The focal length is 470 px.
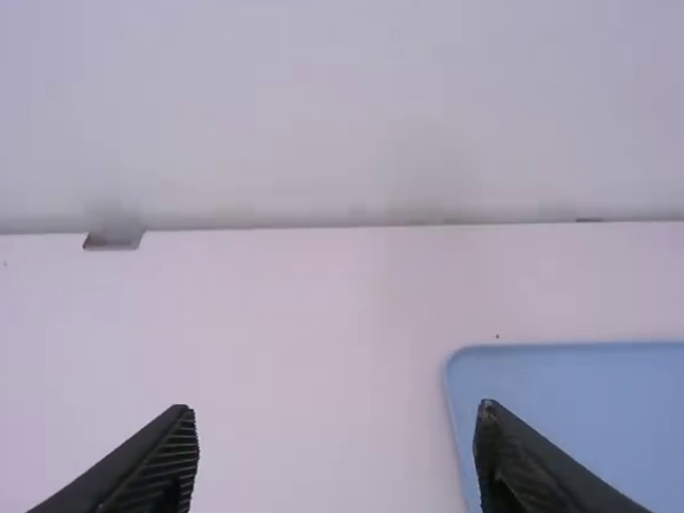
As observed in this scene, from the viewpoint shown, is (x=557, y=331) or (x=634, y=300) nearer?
(x=557, y=331)

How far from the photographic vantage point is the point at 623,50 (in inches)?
17.18

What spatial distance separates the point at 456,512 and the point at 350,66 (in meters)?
0.387

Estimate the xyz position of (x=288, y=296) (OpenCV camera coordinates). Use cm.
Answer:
(-5.5, 4.1, 47.8)

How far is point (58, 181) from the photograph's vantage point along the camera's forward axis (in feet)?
1.705

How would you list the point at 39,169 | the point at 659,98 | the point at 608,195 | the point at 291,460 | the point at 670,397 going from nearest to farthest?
the point at 291,460, the point at 670,397, the point at 659,98, the point at 39,169, the point at 608,195

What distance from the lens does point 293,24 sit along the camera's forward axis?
1.346ft

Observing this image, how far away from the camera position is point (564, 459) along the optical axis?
2.69 inches

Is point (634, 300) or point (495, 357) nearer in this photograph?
point (495, 357)

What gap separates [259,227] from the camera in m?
0.575

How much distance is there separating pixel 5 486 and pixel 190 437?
362 mm

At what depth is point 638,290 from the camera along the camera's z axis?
489 millimetres

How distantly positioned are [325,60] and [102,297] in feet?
1.075

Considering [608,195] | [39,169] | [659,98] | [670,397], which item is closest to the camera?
[670,397]

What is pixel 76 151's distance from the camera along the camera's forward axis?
19.44 inches

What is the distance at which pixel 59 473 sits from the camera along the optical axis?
0.347 metres

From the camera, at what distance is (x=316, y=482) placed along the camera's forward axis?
0.347 m

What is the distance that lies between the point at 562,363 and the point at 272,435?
0.264 m

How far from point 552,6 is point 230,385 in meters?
0.435

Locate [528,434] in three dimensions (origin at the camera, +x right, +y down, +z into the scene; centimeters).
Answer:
(3.1, 2.9, 7.6)

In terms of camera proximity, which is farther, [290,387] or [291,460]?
[290,387]

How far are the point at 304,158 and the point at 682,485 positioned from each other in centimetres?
43.5

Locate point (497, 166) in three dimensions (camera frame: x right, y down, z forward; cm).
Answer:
(17.5, -10.1, 52.3)
